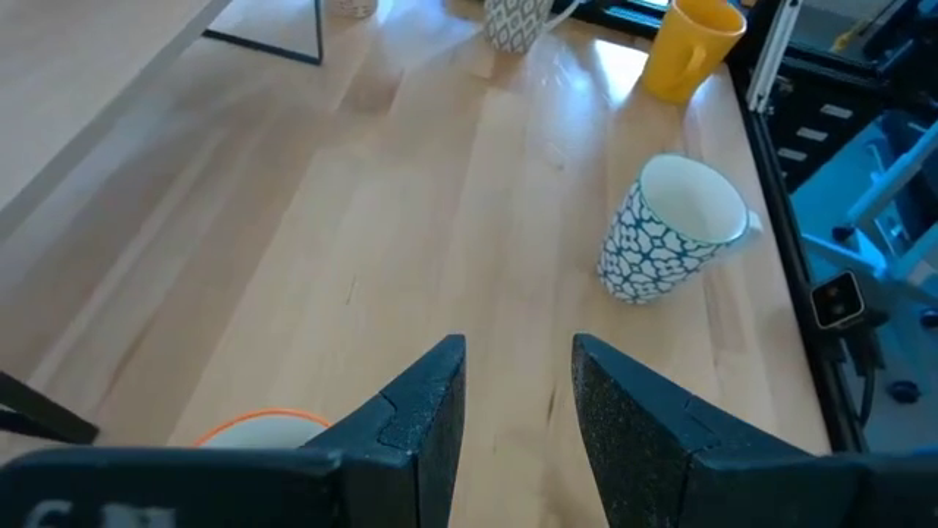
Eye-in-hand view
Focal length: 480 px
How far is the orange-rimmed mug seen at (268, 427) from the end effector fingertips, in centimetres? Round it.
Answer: Around 15 centimetres.
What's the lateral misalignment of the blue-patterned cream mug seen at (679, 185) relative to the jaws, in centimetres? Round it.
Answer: 15 centimetres to the right.
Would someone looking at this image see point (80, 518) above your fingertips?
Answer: No.
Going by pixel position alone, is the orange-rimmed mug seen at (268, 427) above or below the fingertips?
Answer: Below.
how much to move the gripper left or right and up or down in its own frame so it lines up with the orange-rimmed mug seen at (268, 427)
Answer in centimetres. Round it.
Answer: 10 centimetres to the left and 8 centimetres down.
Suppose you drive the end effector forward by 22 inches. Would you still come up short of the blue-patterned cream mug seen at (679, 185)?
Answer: No.
